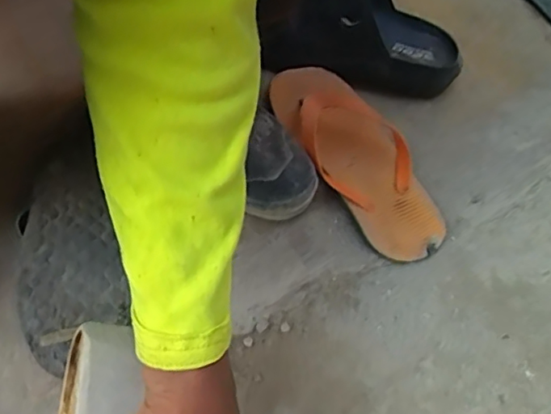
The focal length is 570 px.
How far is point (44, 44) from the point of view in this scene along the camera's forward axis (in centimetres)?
56.1

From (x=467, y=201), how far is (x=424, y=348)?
6.74 inches

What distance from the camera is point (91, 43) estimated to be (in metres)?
0.267

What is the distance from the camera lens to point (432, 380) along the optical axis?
437 mm

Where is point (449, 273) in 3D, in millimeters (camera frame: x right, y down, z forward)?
(156, 60, 509)

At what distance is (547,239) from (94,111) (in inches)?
17.56

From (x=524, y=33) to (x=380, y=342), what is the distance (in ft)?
1.670

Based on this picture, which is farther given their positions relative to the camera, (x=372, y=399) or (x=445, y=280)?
(x=445, y=280)

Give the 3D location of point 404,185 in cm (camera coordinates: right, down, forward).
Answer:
(12.3, -2.1, 54.5)

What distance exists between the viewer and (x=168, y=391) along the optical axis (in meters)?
0.282

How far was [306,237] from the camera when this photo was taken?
51.6cm

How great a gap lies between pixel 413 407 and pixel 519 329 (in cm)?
12.0

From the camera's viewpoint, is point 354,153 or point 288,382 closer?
point 288,382

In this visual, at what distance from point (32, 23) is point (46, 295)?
0.292 meters

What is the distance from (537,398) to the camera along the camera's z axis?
43.1cm

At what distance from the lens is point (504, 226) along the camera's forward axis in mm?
546

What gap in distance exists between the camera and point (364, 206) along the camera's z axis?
524 mm

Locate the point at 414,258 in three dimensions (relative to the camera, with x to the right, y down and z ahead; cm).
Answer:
(12.4, 4.6, 50.9)

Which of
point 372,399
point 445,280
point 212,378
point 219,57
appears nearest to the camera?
point 219,57

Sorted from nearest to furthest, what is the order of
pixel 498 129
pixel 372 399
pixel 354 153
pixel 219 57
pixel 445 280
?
pixel 219 57, pixel 372 399, pixel 445 280, pixel 354 153, pixel 498 129

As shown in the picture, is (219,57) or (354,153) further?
(354,153)

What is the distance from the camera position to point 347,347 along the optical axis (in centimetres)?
45.2

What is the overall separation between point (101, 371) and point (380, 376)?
21.9 centimetres
